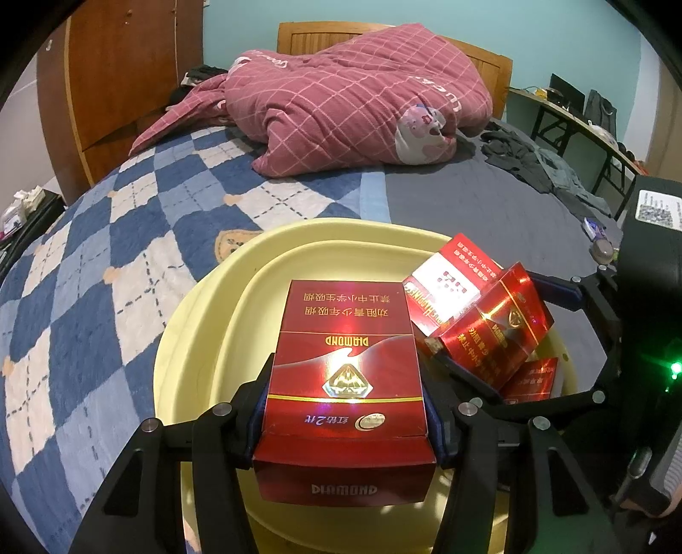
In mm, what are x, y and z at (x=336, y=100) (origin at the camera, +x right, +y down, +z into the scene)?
(-9, -251, 278)

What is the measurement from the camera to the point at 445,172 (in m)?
0.40

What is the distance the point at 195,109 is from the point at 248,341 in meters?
0.68

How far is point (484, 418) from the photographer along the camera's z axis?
68 millimetres

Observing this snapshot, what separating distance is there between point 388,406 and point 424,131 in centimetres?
37.5

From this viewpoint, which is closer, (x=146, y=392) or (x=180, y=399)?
(x=180, y=399)

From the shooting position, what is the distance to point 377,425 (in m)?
0.08

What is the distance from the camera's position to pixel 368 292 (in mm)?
118

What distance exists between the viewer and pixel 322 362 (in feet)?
0.31

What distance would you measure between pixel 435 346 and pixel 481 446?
8.9cm

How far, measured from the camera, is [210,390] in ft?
0.42

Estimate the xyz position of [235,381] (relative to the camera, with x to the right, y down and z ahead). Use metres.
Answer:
(-0.064, 0.052, 0.143)

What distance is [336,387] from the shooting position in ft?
0.29

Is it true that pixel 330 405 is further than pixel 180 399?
No

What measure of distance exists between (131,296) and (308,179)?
26.7 cm

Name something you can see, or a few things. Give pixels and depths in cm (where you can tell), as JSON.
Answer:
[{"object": "yellow tray", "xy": [200, 341], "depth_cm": 13.5}, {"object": "blue-and-white checked quilt", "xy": [85, 298]}, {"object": "red Diamond cigarette pack", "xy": [345, 341], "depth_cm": 10.1}, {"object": "bunched pink blanket", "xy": [354, 111], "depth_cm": 28.7}]

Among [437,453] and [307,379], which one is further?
[307,379]

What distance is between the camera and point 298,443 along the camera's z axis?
73mm
